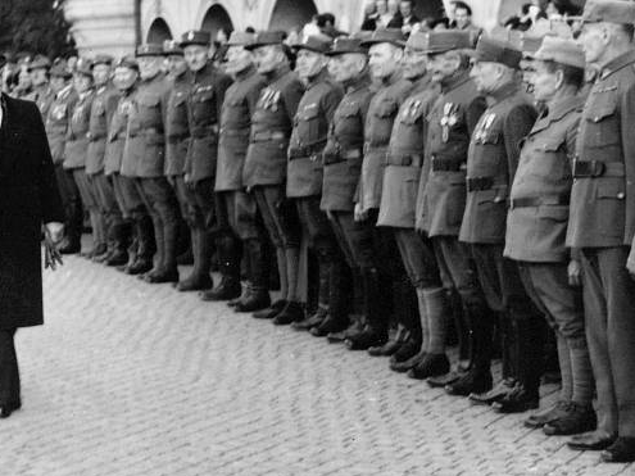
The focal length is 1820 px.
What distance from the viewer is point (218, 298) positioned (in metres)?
14.0

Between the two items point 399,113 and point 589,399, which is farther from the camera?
point 399,113

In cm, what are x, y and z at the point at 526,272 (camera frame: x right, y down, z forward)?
(99, 16, 864)

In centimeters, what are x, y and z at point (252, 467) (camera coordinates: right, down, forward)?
(-28, 99, 793)

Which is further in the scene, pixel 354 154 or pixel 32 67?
pixel 32 67

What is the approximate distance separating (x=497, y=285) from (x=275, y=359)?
2.10 meters

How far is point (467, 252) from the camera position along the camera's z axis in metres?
9.61

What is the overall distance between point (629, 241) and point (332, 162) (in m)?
3.89

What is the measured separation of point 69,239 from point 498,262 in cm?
1003

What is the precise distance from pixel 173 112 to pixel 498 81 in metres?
5.80

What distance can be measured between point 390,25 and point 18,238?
6.07m

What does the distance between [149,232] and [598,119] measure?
8847mm

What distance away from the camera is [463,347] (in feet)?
32.6

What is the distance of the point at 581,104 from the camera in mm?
8452

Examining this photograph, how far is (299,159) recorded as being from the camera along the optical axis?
1204 cm

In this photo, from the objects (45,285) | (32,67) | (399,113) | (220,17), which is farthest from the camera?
(220,17)

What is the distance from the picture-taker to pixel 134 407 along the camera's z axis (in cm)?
954

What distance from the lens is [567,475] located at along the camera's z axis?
7623mm

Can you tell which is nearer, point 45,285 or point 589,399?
point 589,399

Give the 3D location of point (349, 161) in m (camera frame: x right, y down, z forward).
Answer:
(0.20, -0.48, 11.34)

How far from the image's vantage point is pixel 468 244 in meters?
9.49

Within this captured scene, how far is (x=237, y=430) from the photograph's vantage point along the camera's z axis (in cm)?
880

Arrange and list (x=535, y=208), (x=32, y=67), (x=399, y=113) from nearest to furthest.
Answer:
(x=535, y=208)
(x=399, y=113)
(x=32, y=67)
